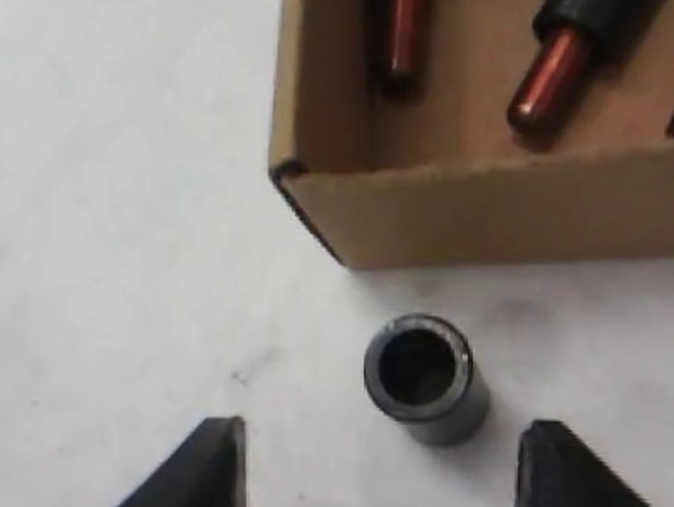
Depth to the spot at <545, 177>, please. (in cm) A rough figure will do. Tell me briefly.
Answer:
Estimated at 13 centimeters.
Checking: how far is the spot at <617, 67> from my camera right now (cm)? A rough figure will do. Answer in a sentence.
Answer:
It's 17 centimeters away.
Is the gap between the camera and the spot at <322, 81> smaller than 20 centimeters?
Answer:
Yes
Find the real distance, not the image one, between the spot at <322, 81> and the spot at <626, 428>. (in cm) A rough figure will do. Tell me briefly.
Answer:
Roughly 8 centimeters.
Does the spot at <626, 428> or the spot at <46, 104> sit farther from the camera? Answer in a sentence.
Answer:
I think the spot at <46, 104>.
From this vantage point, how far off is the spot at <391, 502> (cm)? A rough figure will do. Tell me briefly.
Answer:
15 centimeters.
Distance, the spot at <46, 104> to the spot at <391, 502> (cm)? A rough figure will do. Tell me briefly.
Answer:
13 centimeters
